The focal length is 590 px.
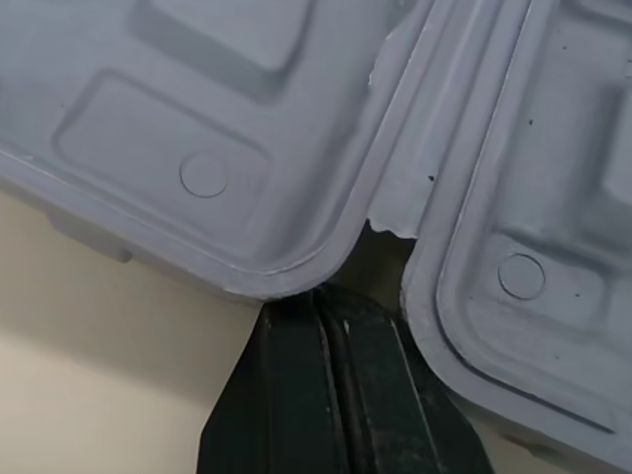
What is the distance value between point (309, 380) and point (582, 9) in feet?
0.305

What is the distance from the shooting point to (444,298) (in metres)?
0.079

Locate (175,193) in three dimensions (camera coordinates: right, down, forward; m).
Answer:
(-0.022, -0.007, 0.089)

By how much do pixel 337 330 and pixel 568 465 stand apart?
0.134 ft

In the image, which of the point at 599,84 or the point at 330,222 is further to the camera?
the point at 599,84

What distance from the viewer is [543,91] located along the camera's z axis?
0.107 meters

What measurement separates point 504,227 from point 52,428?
79 mm

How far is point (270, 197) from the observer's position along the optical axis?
9.1cm

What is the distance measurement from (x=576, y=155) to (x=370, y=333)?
53mm

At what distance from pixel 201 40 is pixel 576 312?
7.4 centimetres

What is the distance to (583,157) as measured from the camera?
0.103m

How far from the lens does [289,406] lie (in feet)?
0.201

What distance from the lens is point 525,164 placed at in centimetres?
10.0

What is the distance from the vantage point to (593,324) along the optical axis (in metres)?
0.092

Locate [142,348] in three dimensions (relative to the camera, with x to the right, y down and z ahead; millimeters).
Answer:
(-29, 18, 94)

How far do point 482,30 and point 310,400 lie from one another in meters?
0.070

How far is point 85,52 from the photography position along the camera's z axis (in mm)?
93

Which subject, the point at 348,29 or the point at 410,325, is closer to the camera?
the point at 410,325

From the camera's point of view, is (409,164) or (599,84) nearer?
(409,164)

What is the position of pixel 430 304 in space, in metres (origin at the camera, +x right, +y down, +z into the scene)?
(0.015, 0.009, 0.078)

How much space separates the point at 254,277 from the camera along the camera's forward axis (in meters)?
0.076
